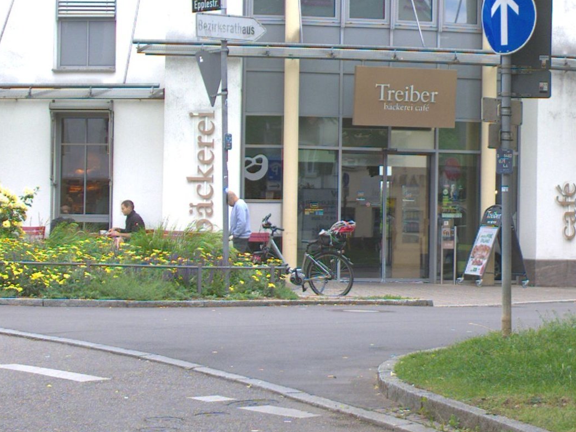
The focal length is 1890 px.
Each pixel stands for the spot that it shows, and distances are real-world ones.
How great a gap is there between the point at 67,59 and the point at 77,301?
11032 millimetres

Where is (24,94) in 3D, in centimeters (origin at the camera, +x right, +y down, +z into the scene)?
(-438, -201, 3153)

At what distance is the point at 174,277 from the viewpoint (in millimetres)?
23886

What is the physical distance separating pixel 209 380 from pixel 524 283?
19873 mm

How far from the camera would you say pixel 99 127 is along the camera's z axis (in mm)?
35862

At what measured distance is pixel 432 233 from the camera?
34.9 meters

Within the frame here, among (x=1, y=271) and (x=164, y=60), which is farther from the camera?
(x=164, y=60)

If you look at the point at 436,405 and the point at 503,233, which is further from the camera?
the point at 503,233

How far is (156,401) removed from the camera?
42.5 ft

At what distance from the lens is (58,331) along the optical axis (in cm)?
1843

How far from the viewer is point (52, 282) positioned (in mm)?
22953

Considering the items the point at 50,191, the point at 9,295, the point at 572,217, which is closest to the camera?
the point at 9,295

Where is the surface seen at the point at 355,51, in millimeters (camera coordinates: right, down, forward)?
(1100, -2666, 30804)

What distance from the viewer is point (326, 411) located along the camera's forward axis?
1223cm

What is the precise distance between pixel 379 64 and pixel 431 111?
1194 millimetres

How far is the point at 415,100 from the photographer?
32301 mm

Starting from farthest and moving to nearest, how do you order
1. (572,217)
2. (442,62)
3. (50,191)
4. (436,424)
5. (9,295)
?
1. (572,217)
2. (442,62)
3. (50,191)
4. (9,295)
5. (436,424)

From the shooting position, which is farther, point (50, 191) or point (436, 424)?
point (50, 191)

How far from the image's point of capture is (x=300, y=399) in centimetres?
1275

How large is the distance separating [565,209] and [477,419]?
23364mm

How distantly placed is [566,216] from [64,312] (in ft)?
47.6

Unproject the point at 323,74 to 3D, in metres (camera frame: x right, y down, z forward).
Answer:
(0.62, -2.42, 32.62)

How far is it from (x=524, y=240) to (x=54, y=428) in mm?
21998
